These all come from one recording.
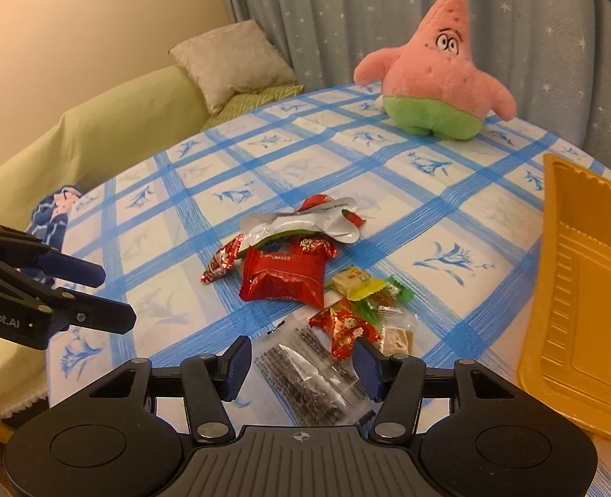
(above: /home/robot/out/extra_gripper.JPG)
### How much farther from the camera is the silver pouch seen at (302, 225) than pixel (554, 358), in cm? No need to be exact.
10 cm.

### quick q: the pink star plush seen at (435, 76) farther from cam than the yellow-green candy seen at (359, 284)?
Yes.

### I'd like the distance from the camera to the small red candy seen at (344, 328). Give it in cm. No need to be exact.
19 cm.

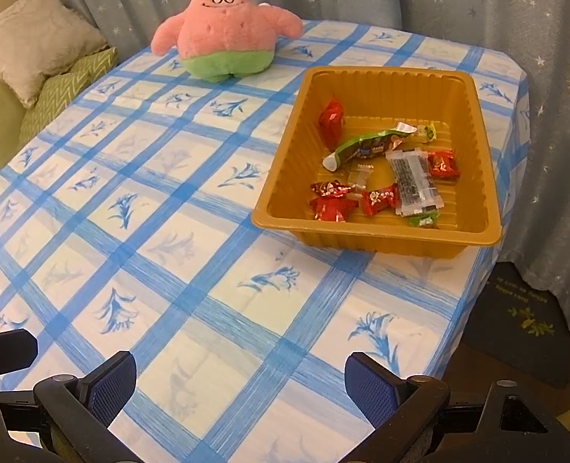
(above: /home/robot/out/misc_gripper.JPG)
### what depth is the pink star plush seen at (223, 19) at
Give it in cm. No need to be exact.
55 cm.

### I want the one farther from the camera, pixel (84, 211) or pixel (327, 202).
Pixel (84, 211).

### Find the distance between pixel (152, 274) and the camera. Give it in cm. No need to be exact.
41 cm.

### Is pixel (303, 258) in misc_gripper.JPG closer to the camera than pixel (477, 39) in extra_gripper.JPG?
Yes.

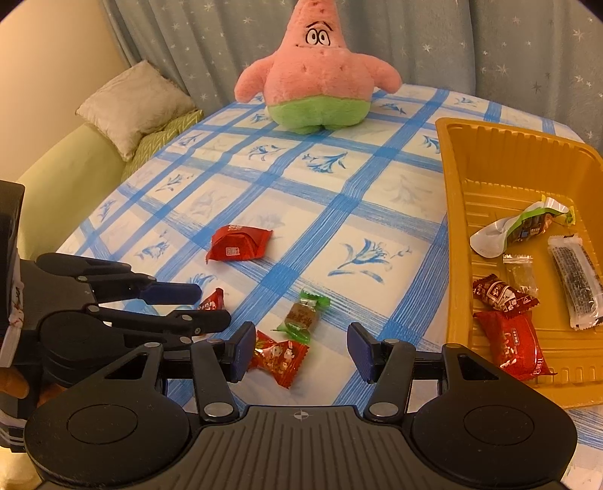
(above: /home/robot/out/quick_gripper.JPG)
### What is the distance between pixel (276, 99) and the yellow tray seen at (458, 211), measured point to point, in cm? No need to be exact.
31 cm.

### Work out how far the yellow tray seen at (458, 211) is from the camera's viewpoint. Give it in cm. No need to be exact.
17 cm.

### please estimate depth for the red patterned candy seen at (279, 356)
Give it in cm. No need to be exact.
19 cm.

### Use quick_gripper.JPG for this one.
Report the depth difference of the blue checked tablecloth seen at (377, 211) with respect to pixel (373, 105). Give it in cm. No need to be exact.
-17 cm.

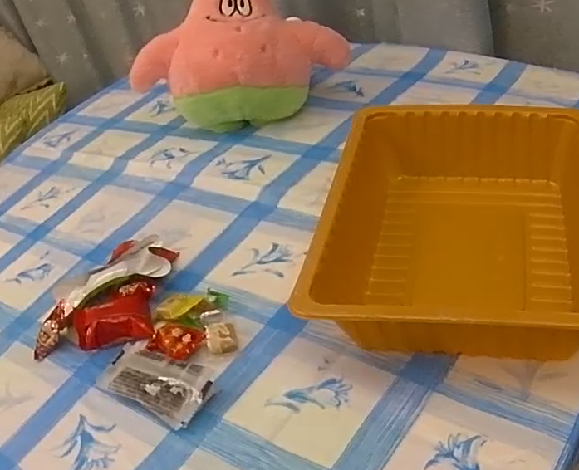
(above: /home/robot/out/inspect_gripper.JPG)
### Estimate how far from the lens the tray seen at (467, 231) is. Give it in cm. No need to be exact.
52 cm.

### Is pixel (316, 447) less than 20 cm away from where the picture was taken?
No.

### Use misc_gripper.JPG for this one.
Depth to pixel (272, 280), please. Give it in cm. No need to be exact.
38 cm.

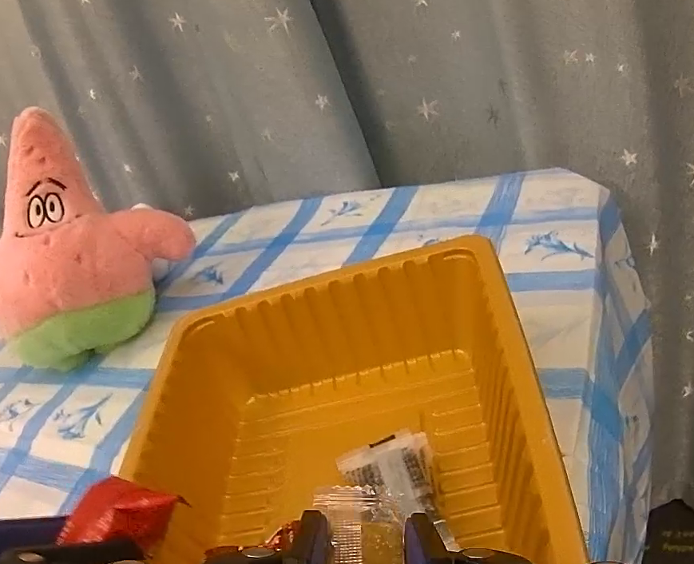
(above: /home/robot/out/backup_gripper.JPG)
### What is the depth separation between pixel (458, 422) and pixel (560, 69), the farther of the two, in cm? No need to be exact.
25 cm.

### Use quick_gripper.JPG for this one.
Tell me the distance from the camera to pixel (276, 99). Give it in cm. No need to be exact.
36 cm.

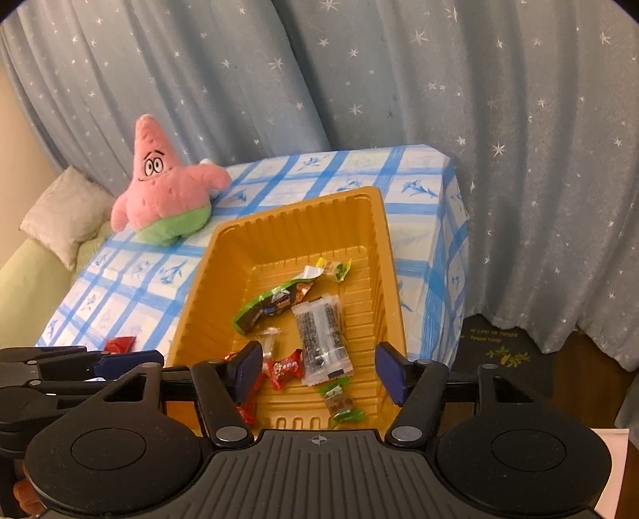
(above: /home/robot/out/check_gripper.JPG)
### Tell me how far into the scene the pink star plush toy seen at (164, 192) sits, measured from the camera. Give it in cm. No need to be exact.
45 cm.

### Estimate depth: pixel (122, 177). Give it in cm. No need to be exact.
108 cm.

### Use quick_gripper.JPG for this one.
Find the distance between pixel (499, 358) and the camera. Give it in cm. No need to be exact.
14 cm.

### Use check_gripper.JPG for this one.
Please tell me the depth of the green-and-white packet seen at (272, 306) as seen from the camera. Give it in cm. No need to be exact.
32 cm.

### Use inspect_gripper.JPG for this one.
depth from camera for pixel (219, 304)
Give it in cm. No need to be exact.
49 cm.

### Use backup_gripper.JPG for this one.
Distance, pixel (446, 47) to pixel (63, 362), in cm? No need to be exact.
53 cm.

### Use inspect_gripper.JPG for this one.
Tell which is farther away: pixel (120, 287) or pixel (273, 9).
Pixel (273, 9).

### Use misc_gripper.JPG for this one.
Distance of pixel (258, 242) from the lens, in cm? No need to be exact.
41 cm.

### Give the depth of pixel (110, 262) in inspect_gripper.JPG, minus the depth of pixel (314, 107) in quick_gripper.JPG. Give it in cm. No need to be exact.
19 cm.

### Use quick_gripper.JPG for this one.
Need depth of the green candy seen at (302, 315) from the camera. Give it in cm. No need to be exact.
21 cm.

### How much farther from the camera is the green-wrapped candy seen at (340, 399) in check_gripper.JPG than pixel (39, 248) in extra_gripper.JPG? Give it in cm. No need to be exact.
7 cm.

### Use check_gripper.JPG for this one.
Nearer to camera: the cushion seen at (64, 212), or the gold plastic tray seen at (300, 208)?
The gold plastic tray.

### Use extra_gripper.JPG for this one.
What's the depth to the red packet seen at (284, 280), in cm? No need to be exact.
22 cm.

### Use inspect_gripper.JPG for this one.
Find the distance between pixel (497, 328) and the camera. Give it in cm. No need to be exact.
37 cm.

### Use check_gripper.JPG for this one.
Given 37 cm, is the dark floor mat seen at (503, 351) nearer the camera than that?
No.

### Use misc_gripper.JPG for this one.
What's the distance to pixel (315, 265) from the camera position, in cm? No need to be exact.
38 cm.

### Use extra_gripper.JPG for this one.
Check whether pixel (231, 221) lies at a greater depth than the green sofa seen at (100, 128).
No.

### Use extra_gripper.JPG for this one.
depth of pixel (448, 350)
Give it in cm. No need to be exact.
18 cm.

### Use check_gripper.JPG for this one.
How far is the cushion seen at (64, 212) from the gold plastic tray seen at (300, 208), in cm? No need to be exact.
135 cm.

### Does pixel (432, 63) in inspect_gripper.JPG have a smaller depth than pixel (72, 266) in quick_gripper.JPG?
No.

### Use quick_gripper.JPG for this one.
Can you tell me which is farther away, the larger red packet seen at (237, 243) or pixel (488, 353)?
The larger red packet seen at (237, 243).

